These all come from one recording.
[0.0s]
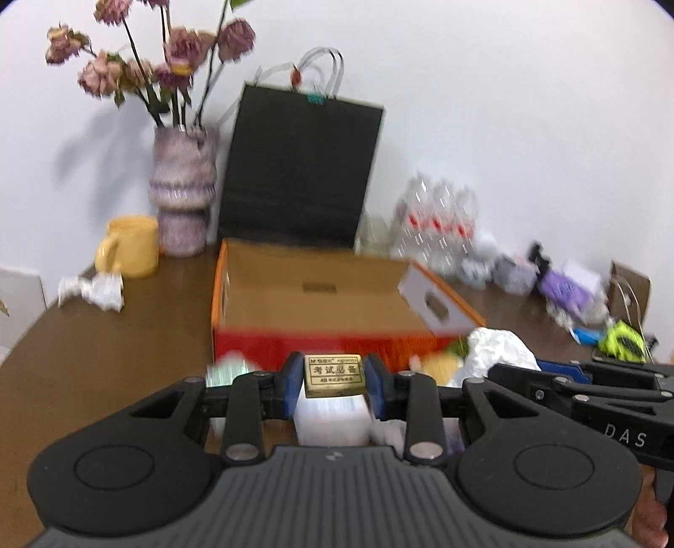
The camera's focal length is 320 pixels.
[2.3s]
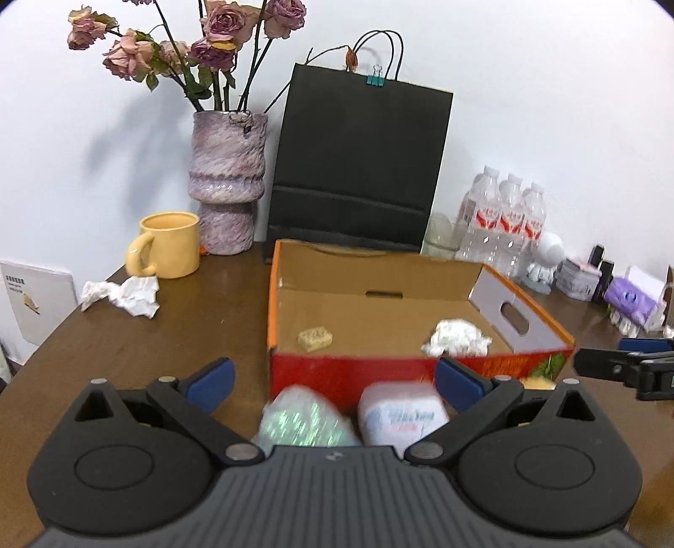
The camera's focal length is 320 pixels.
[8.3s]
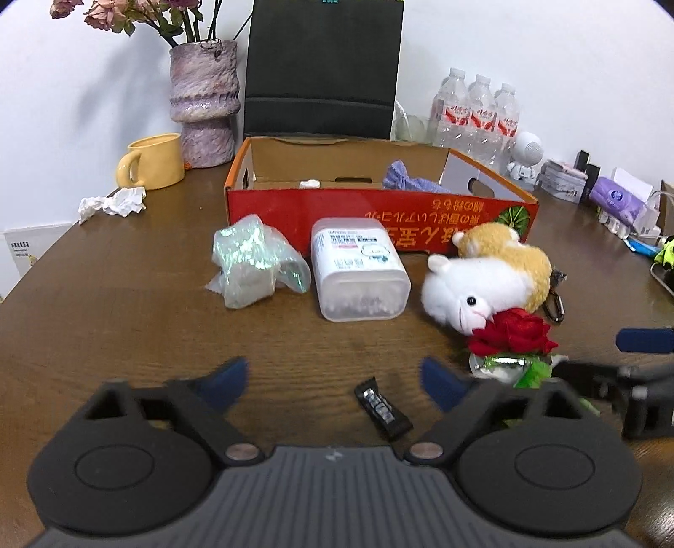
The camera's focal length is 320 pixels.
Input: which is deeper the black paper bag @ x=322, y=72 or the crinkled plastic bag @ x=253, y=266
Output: black paper bag
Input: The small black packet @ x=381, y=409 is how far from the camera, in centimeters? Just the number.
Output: 16.5
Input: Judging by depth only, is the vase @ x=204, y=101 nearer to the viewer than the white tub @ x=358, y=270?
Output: No.
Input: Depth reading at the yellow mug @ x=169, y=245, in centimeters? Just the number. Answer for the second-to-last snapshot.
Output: 39.2
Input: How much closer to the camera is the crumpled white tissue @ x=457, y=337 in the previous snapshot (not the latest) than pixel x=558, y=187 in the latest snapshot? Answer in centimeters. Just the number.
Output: 25.1
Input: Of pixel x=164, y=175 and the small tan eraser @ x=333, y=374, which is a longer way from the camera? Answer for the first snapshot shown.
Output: pixel x=164, y=175
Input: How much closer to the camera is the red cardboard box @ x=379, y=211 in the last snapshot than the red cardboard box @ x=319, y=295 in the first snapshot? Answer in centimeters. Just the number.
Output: 24.7
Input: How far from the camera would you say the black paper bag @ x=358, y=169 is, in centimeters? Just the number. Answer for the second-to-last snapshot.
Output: 45.9
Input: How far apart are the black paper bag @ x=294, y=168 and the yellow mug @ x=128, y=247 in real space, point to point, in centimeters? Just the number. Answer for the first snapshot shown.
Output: 30.6
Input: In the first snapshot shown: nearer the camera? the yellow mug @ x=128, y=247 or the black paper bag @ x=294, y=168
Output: yellow mug
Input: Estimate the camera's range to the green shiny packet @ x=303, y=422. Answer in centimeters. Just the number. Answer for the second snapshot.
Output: 17.9
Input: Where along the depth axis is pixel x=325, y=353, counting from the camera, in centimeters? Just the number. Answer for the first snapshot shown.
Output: 30.5
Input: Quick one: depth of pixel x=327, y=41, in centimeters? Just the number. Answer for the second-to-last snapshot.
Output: 44.7
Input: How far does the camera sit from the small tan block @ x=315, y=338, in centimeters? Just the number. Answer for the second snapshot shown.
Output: 32.9
